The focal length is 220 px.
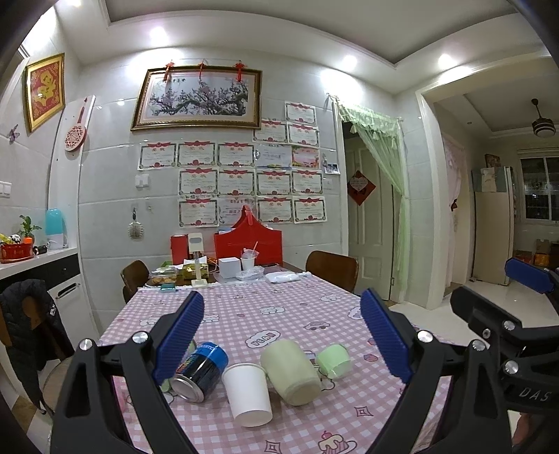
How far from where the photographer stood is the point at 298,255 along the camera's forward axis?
1.634 metres

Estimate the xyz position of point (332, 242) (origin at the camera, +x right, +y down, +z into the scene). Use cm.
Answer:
(41.2, 6.7, 173.1)

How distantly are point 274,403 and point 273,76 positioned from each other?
2013mm

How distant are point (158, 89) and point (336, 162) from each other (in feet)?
5.211

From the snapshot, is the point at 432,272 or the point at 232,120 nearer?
the point at 232,120

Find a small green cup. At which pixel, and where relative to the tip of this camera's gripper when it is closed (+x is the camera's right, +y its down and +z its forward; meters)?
[334, 360], offset (0.091, 0.180, 0.183)

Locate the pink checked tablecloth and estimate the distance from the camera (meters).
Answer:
(280, 314), 0.617 meters

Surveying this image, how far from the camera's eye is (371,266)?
7.896 ft

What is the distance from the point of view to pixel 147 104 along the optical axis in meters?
1.144

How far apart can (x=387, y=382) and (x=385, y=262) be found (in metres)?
2.250

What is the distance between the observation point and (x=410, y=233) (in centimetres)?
209.1

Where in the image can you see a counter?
(35, 258)

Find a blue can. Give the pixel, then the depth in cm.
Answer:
(201, 370), 27.3 cm

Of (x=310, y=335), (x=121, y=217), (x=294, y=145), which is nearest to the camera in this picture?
(x=310, y=335)

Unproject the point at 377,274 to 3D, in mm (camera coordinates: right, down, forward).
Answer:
(1142, 485, 2361)

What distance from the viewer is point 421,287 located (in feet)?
6.452

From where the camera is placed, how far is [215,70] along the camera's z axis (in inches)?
50.55

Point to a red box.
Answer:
[248,244]

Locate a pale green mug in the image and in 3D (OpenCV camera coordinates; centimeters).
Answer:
[290, 371], at (1.3, 20.5, 27.4)

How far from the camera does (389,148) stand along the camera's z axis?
191.2cm

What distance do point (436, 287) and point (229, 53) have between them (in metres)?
3.034

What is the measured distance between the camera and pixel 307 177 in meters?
1.626

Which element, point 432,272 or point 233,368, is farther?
point 432,272
